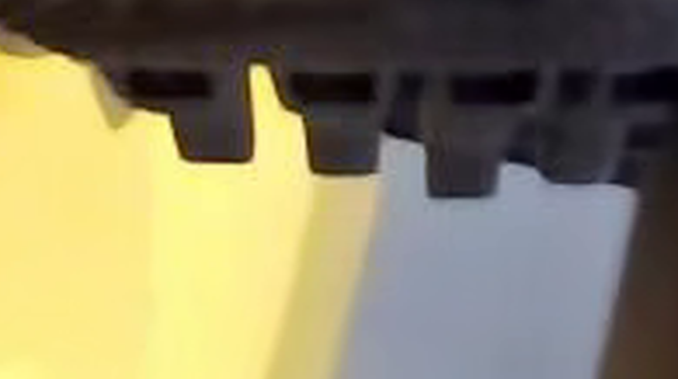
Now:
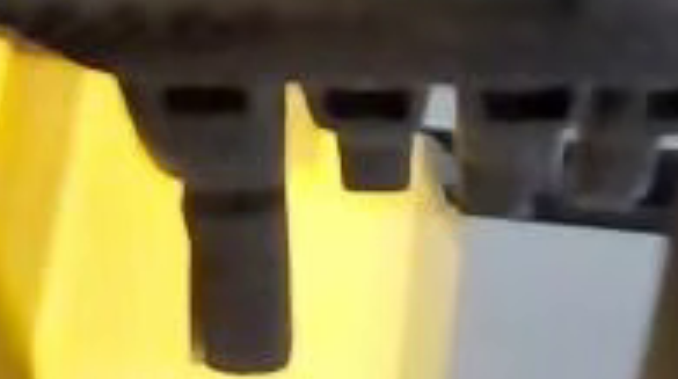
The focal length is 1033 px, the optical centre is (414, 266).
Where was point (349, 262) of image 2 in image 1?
hidden
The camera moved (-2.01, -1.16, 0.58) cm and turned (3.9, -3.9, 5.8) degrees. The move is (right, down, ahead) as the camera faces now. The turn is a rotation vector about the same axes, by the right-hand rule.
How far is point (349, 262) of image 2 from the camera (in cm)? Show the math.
Match in image 1: hidden, so can't triangulate
Depth by eye ~ 22.0 cm
